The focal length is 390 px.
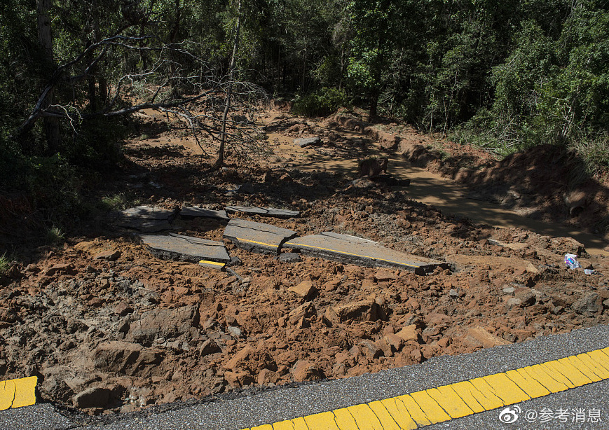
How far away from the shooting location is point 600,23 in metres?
9.62

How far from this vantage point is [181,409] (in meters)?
2.26

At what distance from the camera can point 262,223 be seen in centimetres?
618

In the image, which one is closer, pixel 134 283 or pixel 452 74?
pixel 134 283

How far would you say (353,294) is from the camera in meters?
4.25

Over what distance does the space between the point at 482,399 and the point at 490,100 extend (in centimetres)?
1431

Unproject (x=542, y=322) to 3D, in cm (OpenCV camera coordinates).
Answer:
(205, 93, 339)

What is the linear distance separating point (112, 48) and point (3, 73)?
9.09ft

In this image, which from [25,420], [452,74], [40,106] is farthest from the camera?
[452,74]

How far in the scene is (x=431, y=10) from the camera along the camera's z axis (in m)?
14.7

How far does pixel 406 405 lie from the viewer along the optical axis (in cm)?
225

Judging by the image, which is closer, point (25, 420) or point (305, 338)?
point (25, 420)

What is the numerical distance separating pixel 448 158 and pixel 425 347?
8628 mm

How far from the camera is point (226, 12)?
545 inches

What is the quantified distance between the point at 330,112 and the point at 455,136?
597 centimetres

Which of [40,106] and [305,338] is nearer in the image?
[305,338]

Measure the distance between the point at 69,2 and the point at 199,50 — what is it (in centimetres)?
538

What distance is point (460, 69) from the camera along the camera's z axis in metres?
13.0

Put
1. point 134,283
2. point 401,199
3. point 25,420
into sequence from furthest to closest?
point 401,199
point 134,283
point 25,420

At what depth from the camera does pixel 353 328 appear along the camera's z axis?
11.6ft

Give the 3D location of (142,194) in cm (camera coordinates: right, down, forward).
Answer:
(-293, -37, 712)

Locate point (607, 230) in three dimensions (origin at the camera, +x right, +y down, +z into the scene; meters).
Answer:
(5.51, 0.27, 7.14)

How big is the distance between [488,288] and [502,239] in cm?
268
